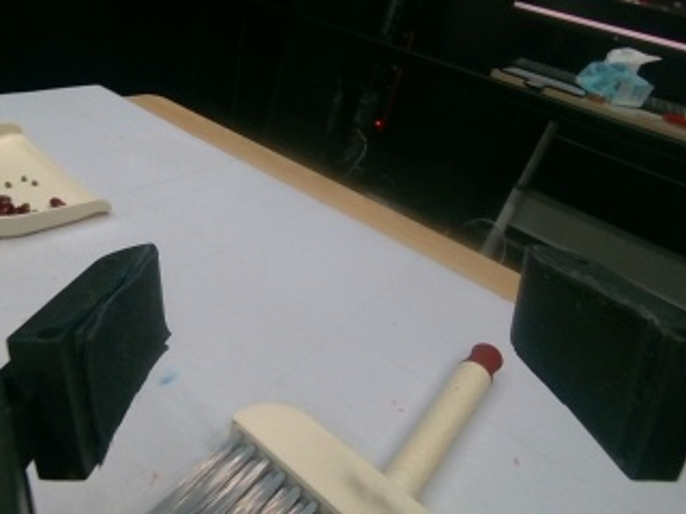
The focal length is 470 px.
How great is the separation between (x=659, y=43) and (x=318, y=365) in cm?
152.7

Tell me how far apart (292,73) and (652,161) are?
110.9cm

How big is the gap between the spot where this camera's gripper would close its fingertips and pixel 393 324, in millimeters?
248

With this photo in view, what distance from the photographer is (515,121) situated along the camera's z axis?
1580 millimetres

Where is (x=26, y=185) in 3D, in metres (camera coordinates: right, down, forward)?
(-0.275, -0.063, 0.379)

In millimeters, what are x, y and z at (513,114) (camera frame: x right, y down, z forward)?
(556, -469, 1584)

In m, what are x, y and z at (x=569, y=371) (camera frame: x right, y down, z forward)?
(0.041, 0.021, 0.088)

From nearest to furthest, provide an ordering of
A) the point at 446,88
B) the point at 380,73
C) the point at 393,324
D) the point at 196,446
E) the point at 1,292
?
the point at 196,446 → the point at 1,292 → the point at 393,324 → the point at 446,88 → the point at 380,73

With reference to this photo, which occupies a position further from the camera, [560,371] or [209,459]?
[209,459]

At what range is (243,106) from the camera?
152.7cm

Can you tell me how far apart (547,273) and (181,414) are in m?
0.21

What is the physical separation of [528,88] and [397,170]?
0.96m

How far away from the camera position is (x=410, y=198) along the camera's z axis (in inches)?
77.85

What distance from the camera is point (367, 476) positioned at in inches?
8.53

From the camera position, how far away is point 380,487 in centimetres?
21.4

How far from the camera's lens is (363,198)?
22.45 inches

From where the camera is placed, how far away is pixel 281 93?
5.124ft

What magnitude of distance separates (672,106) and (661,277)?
1.659 feet

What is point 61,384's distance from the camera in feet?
0.20

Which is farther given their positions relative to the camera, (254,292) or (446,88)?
(446,88)

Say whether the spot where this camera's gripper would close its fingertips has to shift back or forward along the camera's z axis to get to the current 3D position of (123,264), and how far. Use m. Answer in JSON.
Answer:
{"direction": "back", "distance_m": 0.026}

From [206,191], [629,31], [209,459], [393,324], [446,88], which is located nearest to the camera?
[209,459]

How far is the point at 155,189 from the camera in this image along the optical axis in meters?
0.43

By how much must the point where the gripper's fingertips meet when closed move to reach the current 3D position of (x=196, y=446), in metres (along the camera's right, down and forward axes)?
(-0.074, 0.088, 0.118)

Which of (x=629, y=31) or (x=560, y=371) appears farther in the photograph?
(x=629, y=31)

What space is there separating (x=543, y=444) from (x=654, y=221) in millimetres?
1450

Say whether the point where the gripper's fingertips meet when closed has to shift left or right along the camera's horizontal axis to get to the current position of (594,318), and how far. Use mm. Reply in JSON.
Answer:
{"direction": "right", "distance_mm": 44}
